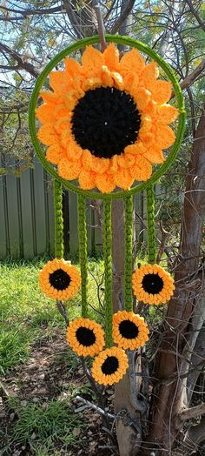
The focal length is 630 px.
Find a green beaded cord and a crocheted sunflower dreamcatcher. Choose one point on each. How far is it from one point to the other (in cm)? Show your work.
Green beaded cord: pixel (107, 268), depth ~ 115.9 cm
Crocheted sunflower dreamcatcher: pixel (108, 165), depth ~ 107.0 cm
Difference in the image plane ~ 18.1 cm
Depth difference = 115.9 - 107.0 = 8.9 cm
Straight-line distance = sqrt(difference in the image plane**2 + depth difference**2) = sqrt(18.1**2 + 8.9**2) = 20.2 cm
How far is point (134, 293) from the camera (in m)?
1.148
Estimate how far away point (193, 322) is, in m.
1.621
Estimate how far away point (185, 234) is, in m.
1.556
